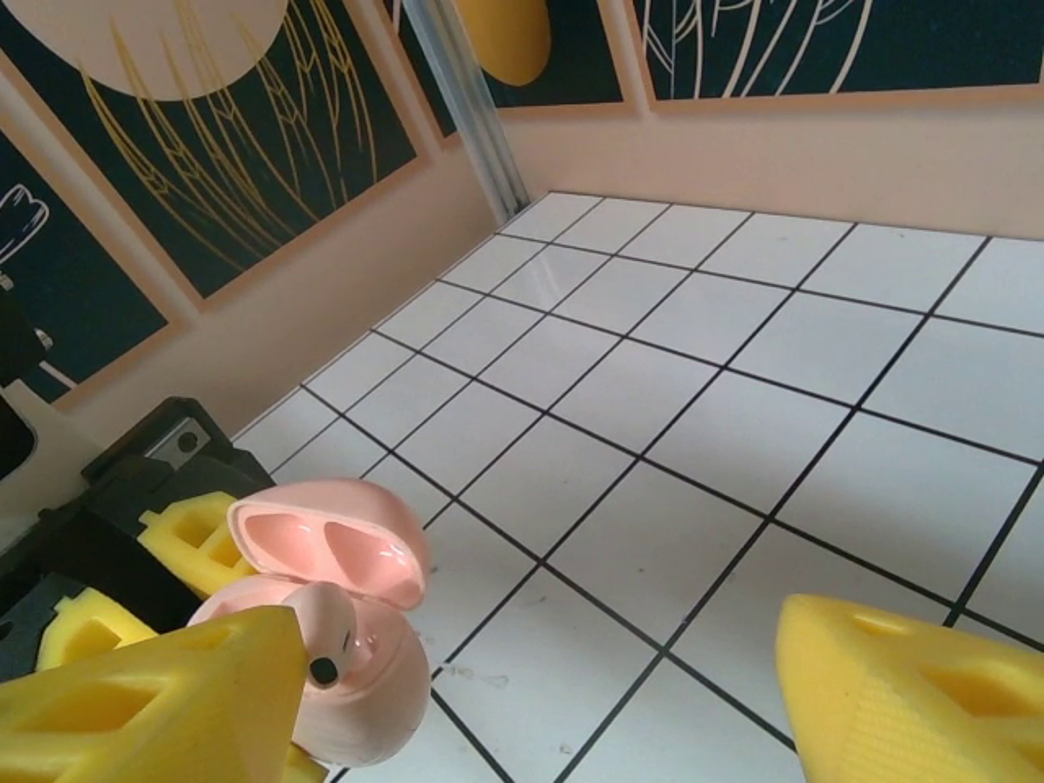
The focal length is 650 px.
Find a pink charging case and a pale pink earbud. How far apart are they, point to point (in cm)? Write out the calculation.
Pink charging case: at (338, 547), depth ≈ 12.0 cm
Pale pink earbud: at (335, 640), depth ≈ 10.0 cm
Gap across the image ≈ 1.1 cm
Depth gap = 12.0 − 10.0 = 2.0 cm
Distance = √(gap across the image² + depth gap²) = √(1.1² + 2.0²) = 2.3 cm
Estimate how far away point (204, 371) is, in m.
0.707
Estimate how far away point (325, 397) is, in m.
0.665
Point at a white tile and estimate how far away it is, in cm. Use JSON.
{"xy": [747, 436], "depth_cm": 42.5}
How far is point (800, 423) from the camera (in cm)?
41.6
